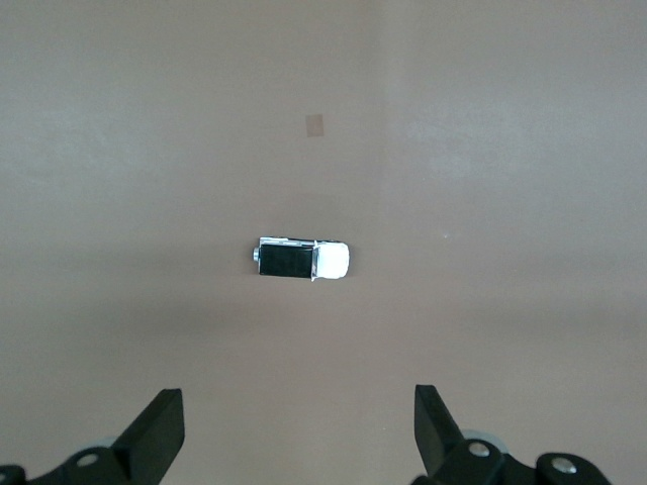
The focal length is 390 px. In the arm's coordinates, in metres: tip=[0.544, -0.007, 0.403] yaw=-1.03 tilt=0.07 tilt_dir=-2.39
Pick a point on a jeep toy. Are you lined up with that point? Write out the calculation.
Jeep toy: pixel (300, 260)
Going straight down, the gripper lands at: (314, 250)
Gap right in the picture ≈ -0.019 m
Gap up in the picture ≈ -0.012 m
Picture right, in the arm's axes = (cos(yaw), sin(yaw)) = (cos(-1.03), sin(-1.03)) = (0.515, -0.857)
Picture up, in the arm's axes = (-sin(yaw), cos(yaw)) = (0.857, 0.515)
Move = gap right × picture right + gap up × picture up = -0.019 × (0.515, -0.857) + (-0.012) × (0.857, 0.515) = (-0.020, 0.010) m
New position = tip + move = (0.544, -0.007) + (-0.020, 0.010) = (0.524, 0.003) m
Distance to move = √((-0.020)² + 0.010²) = 0.022 m
Lined up (within 0.02 m)? 0.022 ≥ 0.02, so no
